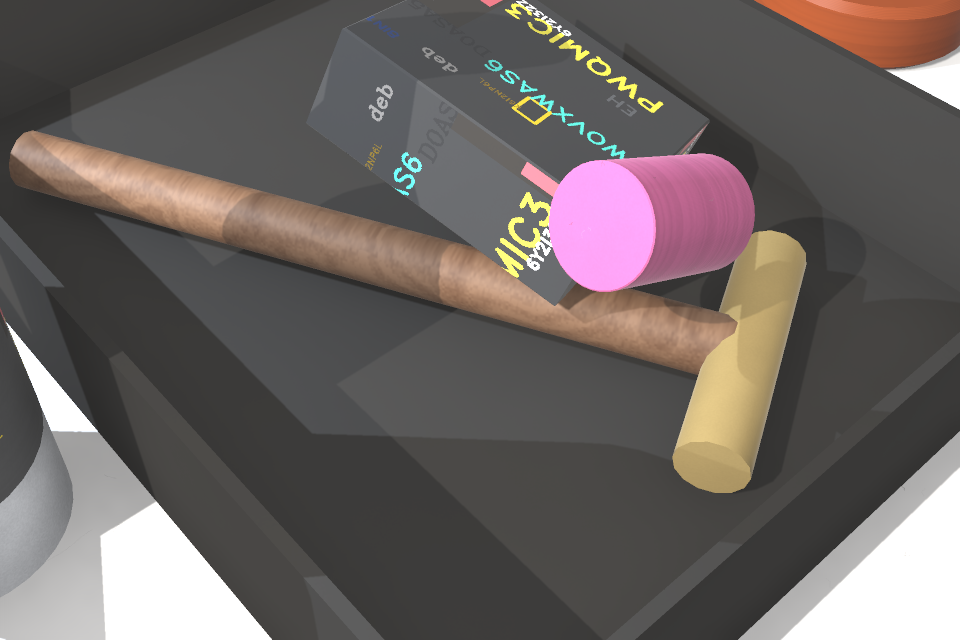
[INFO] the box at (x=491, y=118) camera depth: 16 inches
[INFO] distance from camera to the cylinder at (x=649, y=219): 14 inches
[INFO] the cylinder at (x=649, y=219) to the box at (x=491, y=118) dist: 4 inches
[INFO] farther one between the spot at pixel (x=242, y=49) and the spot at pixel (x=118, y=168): The spot at pixel (x=242, y=49)
